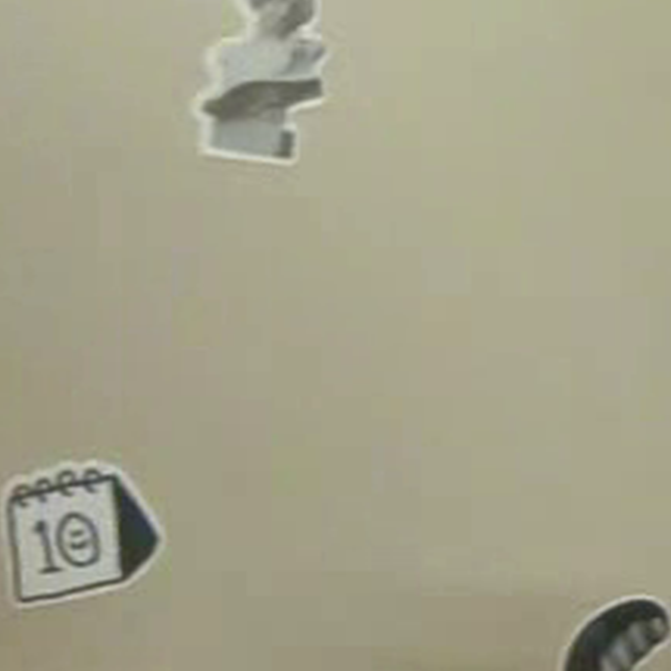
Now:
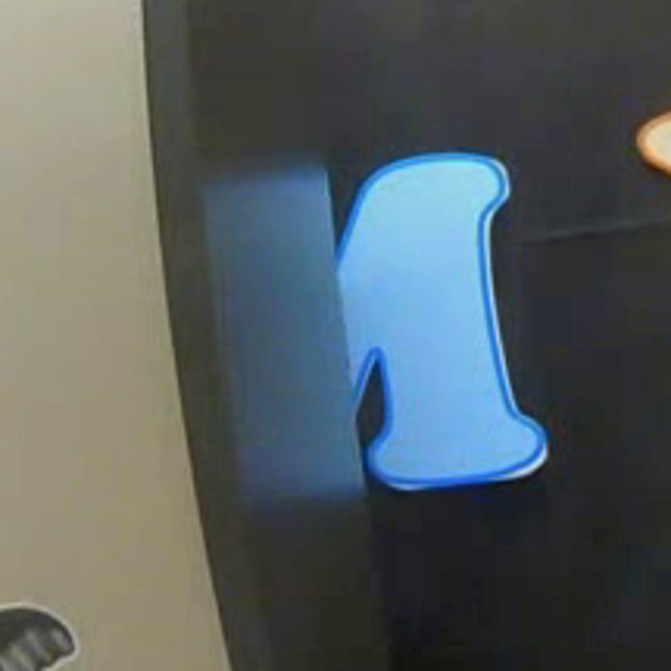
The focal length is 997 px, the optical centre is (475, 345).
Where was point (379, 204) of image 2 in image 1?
hidden
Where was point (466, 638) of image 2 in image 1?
out of view
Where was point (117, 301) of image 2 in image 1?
out of view
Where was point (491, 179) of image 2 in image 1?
out of view
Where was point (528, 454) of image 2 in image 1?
out of view
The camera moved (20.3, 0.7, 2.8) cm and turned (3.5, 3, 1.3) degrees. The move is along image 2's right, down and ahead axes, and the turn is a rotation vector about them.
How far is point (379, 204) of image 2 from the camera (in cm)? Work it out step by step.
Match in image 1: hidden, so can't triangulate
Estimated depth ≈ 93.7 cm
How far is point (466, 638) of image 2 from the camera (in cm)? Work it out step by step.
Match in image 1: out of view, so can't triangulate
Estimated depth ≈ 97.2 cm
